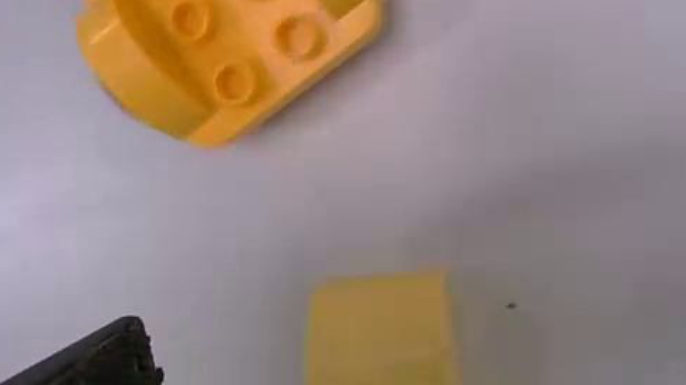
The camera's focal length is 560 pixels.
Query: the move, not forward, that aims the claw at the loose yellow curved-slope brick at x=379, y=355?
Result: left 0.9 cm; down 1.8 cm
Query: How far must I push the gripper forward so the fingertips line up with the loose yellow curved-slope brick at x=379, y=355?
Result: 1.4 cm
